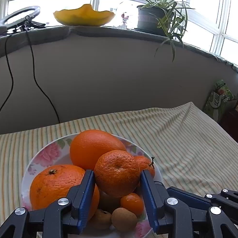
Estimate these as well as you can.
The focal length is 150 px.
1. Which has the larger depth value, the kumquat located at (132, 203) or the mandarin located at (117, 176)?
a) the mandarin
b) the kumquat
b
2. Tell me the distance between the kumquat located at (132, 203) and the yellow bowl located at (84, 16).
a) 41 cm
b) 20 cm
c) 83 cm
a
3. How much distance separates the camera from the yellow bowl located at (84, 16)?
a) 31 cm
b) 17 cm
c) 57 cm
a
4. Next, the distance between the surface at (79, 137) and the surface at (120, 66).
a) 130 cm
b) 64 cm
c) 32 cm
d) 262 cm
c
